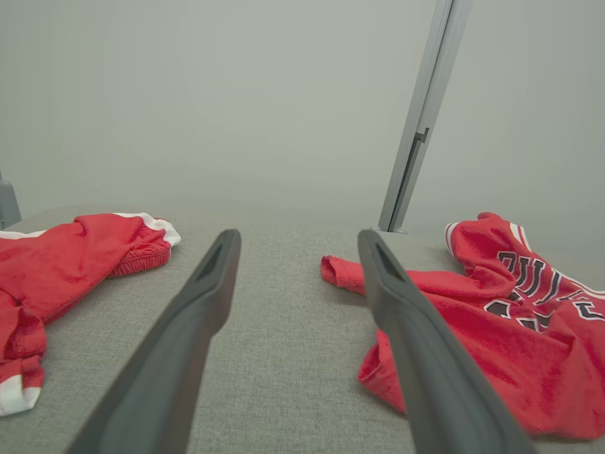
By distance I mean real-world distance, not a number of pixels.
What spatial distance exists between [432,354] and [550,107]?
34.06 inches

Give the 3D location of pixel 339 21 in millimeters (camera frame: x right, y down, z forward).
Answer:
(76, -420, 614)

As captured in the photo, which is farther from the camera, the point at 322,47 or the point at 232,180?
the point at 232,180

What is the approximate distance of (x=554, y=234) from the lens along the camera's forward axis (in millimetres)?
812

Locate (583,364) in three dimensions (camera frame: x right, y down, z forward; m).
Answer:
(0.219, 0.108, 0.232)

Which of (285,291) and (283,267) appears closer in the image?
(285,291)

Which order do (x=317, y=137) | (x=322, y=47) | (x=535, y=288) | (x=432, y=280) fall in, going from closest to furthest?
(x=432, y=280) → (x=535, y=288) → (x=322, y=47) → (x=317, y=137)

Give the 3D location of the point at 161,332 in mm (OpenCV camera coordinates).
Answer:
(-30, 22, 66)

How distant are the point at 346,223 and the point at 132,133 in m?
0.568

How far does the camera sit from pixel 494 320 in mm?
262

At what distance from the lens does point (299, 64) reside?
0.653 metres

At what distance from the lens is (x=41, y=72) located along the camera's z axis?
26.32 inches

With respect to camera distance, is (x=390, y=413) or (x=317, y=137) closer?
(x=390, y=413)

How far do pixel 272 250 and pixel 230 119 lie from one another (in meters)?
0.438

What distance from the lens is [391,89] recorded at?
2.198 ft

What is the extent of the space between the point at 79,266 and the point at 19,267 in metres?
0.042

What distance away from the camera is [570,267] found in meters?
0.463

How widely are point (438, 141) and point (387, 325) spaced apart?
74.4cm

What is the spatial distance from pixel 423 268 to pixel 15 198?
3.390 ft

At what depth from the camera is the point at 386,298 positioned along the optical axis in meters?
0.079

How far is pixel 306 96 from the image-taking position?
68.1 centimetres

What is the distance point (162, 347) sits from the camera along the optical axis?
63mm

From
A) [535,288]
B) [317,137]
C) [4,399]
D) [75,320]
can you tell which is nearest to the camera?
[4,399]
